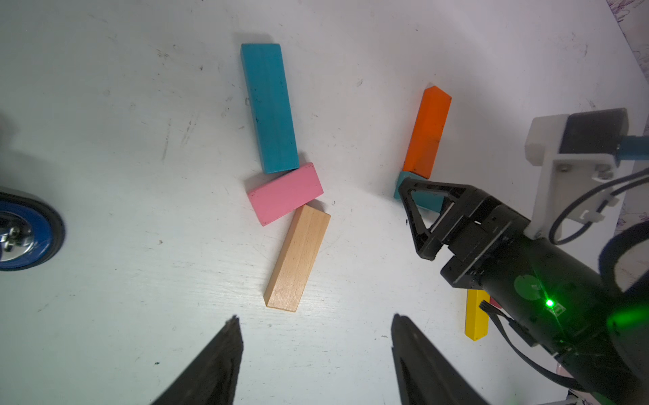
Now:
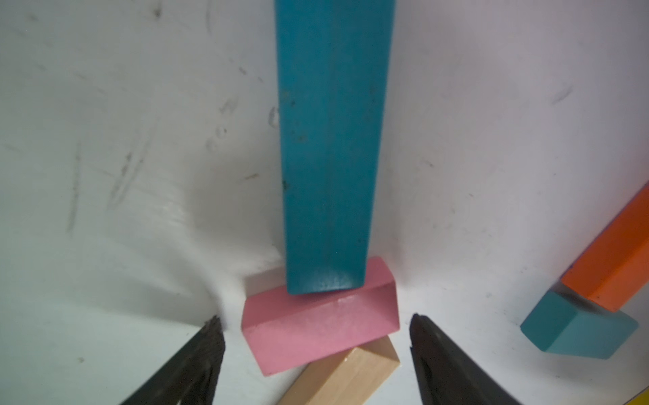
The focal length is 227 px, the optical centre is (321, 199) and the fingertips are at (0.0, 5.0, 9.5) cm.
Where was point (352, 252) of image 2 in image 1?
[290, 149]
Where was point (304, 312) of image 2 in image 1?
[276, 182]
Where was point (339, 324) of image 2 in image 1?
[294, 189]
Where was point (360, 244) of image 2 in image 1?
[292, 145]
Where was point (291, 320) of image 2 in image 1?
[270, 187]
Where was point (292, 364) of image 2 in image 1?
[275, 216]
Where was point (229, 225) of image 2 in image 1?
[233, 151]
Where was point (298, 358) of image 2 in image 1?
[278, 213]
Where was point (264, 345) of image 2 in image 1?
[260, 204]
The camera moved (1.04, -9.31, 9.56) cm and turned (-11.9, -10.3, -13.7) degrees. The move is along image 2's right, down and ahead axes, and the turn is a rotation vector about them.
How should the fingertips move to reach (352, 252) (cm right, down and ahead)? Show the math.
Match in image 1: (290, 149)
Lens distortion: small
Corrected for the turn = (290, 149) rotated by (11.9, 10.3, 13.7) degrees = (350, 96)
Parallax in y = 96 - 252 = -156 px
Pixels from centre = 96 - 199 = -103 px
Depth = (focal length * move down - pixels from centre * move ahead) / parallax = (227 * (-9.31) - (-103) * 9.56) / (-156) = (-2113.37 - (-984.68)) / (-156) = -1128.69 / (-156) = 7.2 cm
Right of the camera = (x - centre x) * depth / focal length = (352 - 321) * 7.2 / 227 = 1.0 cm
Down from the camera = (y - centre y) * depth / focal length = (252 - 199) * 7.2 / 227 = 1.7 cm
Offset = (right, down, depth) - fingertips = (1.0, 1.7, 7.2) - (0.0, 5.0, 9.5) = (1.0, -3.3, -2.3) cm
Between the fingers? no
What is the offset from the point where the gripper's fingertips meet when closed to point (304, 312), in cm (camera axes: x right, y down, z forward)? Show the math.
Match in image 1: (276, 182)
Lens distortion: small
Corrected for the turn = (276, 182) rotated by (11.9, 10.3, 13.7) degrees = (327, 129)
Parallax in y = 129 - 312 = -183 px
Pixels from centre = 129 - 199 = -70 px
Depth = (focal length * move down - pixels from centre * move ahead) / parallax = (227 * (-9.31) - (-70) * 9.56) / (-183) = (-2113.37 - (-669.2)) / (-183) = -1444.17 / (-183) = 7.9 cm
Right of the camera ~ -0.6 cm
Down from the camera ~ 3.7 cm
Offset = (right, down, depth) - fingertips = (-0.6, 3.7, 7.9) - (0.0, 5.0, 9.5) = (-0.6, -1.3, -1.6) cm
Between the fingers? no
